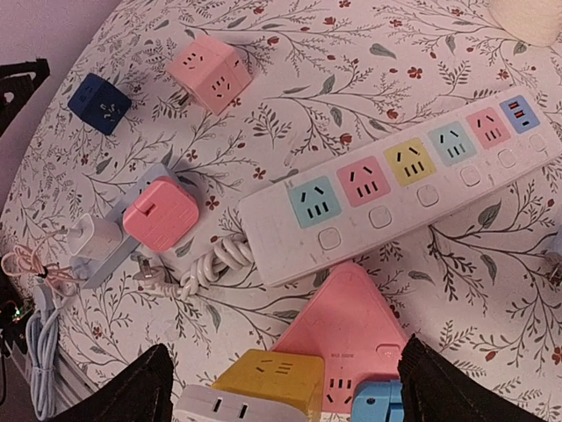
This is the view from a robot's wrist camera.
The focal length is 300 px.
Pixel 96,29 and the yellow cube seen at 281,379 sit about 76 cm from each other.
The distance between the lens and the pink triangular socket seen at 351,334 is 19 cm.
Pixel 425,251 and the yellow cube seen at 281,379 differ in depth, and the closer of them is the yellow cube seen at 281,379.
